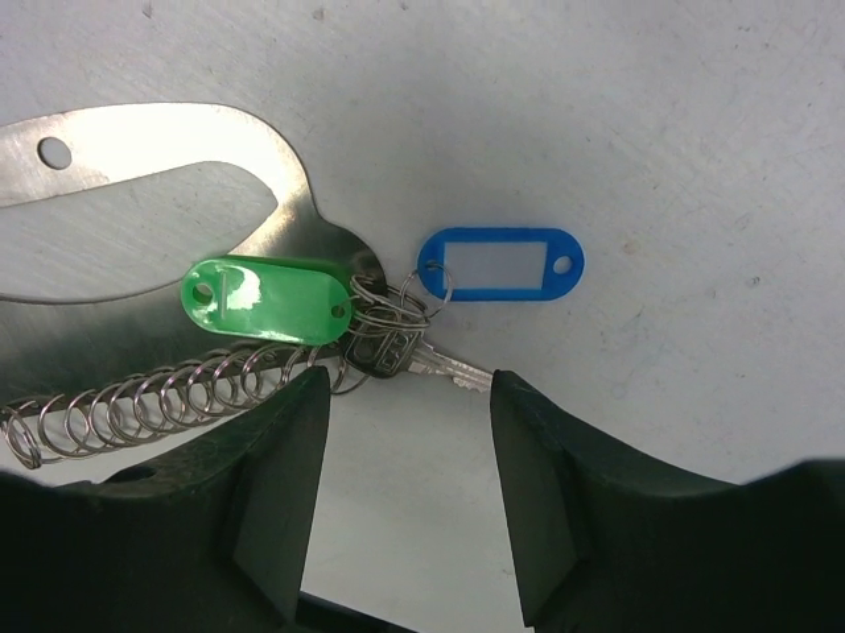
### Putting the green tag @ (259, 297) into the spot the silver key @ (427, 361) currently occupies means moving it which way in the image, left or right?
right

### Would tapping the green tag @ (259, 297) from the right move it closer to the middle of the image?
no

